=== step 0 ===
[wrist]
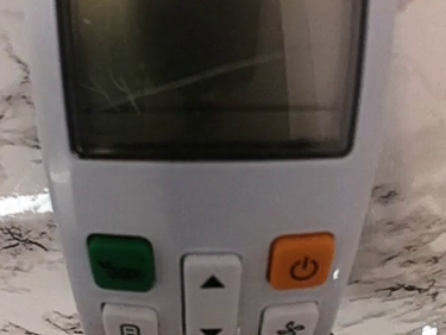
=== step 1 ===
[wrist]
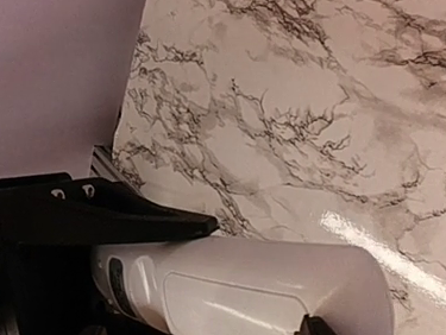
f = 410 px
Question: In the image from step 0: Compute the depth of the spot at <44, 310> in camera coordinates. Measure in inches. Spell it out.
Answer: four inches

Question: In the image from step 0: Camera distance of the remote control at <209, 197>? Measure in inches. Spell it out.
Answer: two inches

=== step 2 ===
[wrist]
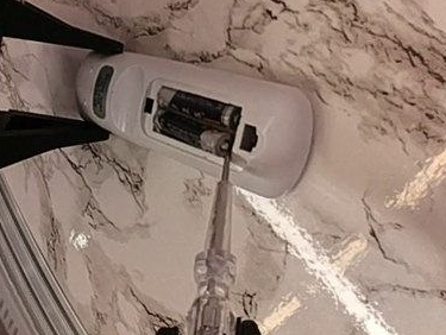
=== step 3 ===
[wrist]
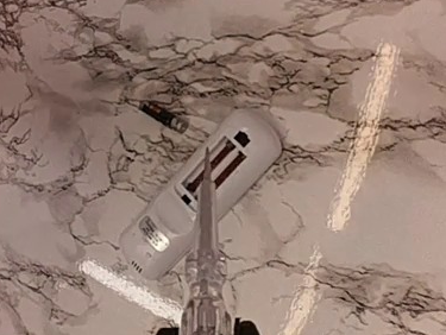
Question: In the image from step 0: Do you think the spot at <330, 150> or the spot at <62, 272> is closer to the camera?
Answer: the spot at <330, 150>

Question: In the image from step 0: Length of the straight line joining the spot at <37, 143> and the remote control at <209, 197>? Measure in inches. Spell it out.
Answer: two inches

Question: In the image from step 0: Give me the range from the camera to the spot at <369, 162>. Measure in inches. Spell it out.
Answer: two inches

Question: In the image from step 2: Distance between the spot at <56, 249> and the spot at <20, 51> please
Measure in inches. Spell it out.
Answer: six inches

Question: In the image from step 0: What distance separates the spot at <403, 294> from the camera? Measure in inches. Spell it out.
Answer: four inches

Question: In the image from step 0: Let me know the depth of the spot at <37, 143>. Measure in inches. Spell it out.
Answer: four inches

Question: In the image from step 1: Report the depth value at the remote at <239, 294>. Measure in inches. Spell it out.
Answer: five inches

